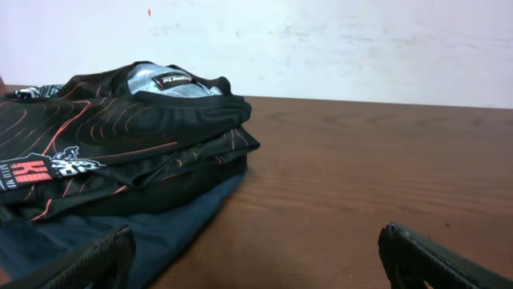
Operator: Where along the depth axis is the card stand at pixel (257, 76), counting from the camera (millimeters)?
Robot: I don't see the card stand anywhere in the frame.
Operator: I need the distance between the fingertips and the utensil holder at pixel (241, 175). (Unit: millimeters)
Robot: This photo doesn't show any utensil holder.
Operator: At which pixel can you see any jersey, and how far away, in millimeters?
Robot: (120, 136), 238 mm
